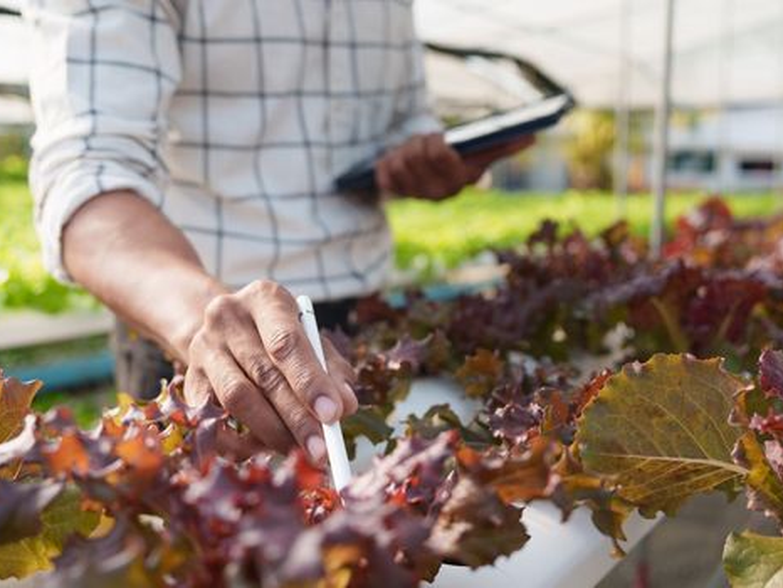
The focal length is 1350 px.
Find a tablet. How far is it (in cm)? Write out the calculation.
Location: (478, 136)
Endpoints: (336, 185), (573, 101)
Size in pixels = √((573 − 336)² + (185 − 101)²) = 251 px
Real size ≈ 25.2 cm
Distance = focal length × real size / size in pixels = 1350 × 25.2 / 251 = 135.5 cm
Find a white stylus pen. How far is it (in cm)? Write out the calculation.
Location: (335, 427)
Endpoints: (304, 296), (343, 488)
Size in pixels = √((343 − 304)² + (488 − 296)²) = 196 px
Real size ≈ 11.9 cm
Distance = focal length × real size / size in pixels = 1350 × 11.9 / 196 = 82.0 cm
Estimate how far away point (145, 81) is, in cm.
120.4
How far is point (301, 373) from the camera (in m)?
0.843
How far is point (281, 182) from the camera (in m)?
1.424
